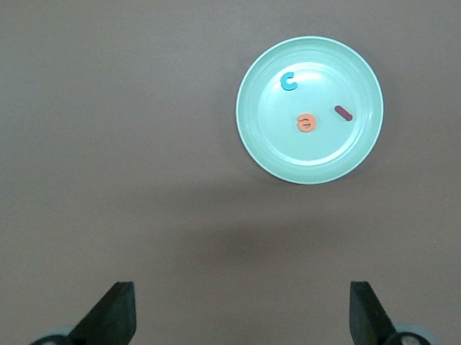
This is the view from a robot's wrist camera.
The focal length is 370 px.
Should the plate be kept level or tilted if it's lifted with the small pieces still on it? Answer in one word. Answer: Level
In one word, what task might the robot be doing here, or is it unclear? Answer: Unclear
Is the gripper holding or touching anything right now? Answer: No, the gripper is open and isn't holding or touching anything.
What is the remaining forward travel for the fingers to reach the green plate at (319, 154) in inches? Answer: roughly 13.8 inches
